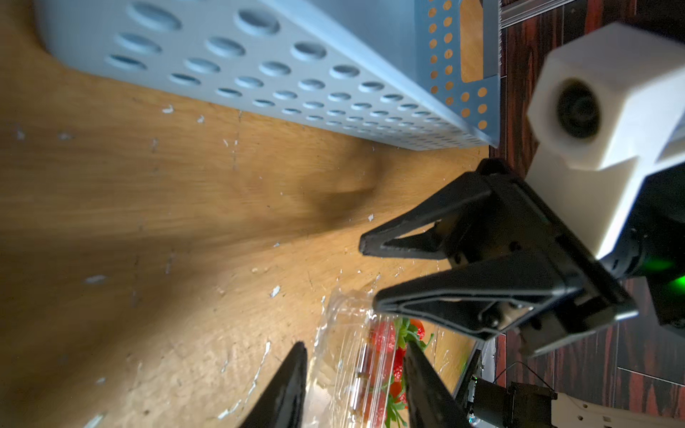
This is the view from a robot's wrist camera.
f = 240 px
What's the distance to the surface at column 271, row 120 from the camera position? Answer in a sentence.
The range from the camera to the surface at column 271, row 120 is 13.3 centimeters.
What is the distance between the camera and the surface at column 67, row 268? Answer in a sentence.
The depth of the surface at column 67, row 268 is 7.8 centimeters.
Let me know how far beyond the surface at column 110, row 71 the surface at column 255, row 368 sits along the viewing direction. Answer in a sentence.
With the surface at column 110, row 71 set to zero depth, the surface at column 255, row 368 sits at 5.7 centimeters.
How do the surface at column 382, row 72 and the surface at column 282, row 100 compare, which is closer to the camera? Answer in a sentence.
Checking the surface at column 382, row 72 against the surface at column 282, row 100, the one with less depth is the surface at column 382, row 72.
Tell me the distance from the camera to the surface at column 523, row 222. Answer in a sentence.
The range from the camera to the surface at column 523, row 222 is 13.4 centimeters.
